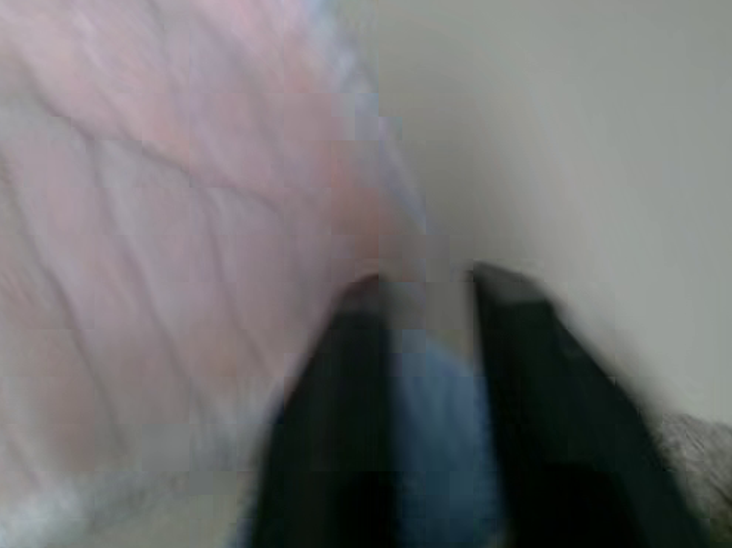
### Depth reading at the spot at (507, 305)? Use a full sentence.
The distance between the camera and the spot at (507, 305) comes out to 3.2 in.

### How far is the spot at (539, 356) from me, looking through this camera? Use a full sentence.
The estimated depth of the spot at (539, 356) from the camera is 2.8 in.

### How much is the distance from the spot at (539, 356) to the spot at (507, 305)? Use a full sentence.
distance from the spot at (539, 356) to the spot at (507, 305) is roughly 0.4 in

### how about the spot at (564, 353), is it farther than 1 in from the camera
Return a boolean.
True

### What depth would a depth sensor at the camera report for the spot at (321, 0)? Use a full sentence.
In this image, the depth of the spot at (321, 0) is roughly 5.8 in.

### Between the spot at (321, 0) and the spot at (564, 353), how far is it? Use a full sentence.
As the crow flies, the spot at (564, 353) to the spot at (321, 0) is 4.6 in.

